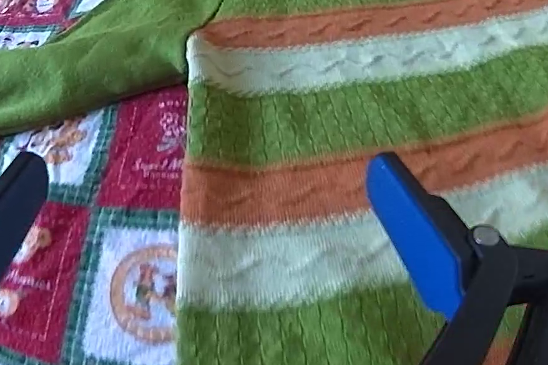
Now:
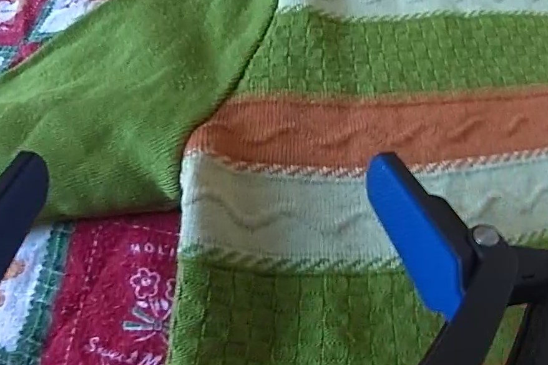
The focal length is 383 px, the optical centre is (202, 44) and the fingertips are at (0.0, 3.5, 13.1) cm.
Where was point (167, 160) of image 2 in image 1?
[177, 50]
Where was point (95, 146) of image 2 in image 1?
[133, 50]
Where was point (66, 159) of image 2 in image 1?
[115, 59]
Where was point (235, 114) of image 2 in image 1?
[215, 27]
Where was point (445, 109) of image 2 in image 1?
[344, 15]
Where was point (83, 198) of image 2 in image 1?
[128, 78]
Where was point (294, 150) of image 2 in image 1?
[251, 40]
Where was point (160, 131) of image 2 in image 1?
[171, 36]
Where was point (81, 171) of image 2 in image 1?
[126, 63]
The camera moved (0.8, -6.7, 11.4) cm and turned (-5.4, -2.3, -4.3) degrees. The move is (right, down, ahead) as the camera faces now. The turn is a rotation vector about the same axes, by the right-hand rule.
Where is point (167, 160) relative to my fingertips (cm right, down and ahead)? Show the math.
Same point in image 1: (177, 50)
Lens distortion: small
Corrected for the turn = (177, 50) rotated by (5.4, 2.3, 4.3) degrees = (193, 13)
Parallax in y = 13 − 160 = -147 px
Pixels from centre = 13 − 44 = -31 px
Depth = (focal length × move down − pixels from centre × move ahead) / parallax = (383 × (-6.7) − (-31) × 11.4) / (-147) = (-2566.1 − (-353.4)) / (-147) = -2212.7 / (-147) = 15.1 cm
Right of the camera = (x − centre x) × depth / focal length = (167 − 202) × 15.1 / 383 = -1.4 cm
Down from the camera = (y − centre y) × depth / focal length = (160 − 44) × 15.1 / 383 = 4.6 cm
Offset = (right, down, depth) − fingertips = (-1.4, 4.6, 15.1) − (0.0, 3.5, 13.1) = (-1.4, 1.1, 2.0) cm
Would closing now pinch that exact spot? no
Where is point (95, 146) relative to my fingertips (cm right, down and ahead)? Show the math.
Same point in image 1: (133, 50)
Lens distortion: small
Corrected for the turn = (133, 50) rotated by (5.4, 2.3, 4.3) degrees = (150, 9)
Parallax in y = 9 − 146 = -137 px
Pixels from centre = 9 − 44 = -35 px
Depth = (focal length × move down − pixels from centre × move ahead) / parallax = (383 × (-6.7) − (-35) × 11.4) / (-137) = (-2566.1 − (-399)) / (-137) = -2167.1 / (-137) = 15.8 cm
Right of the camera ≈ -4.7 cm
Down from the camera ≈ 4.4 cm
Offset = (right, down, depth) − fingertips = (-4.7, 4.4, 15.8) − (0.0, 3.5, 13.1) = (-4.7, 0.9, 2.7) cm
Would closing now pinch that exact spot? no
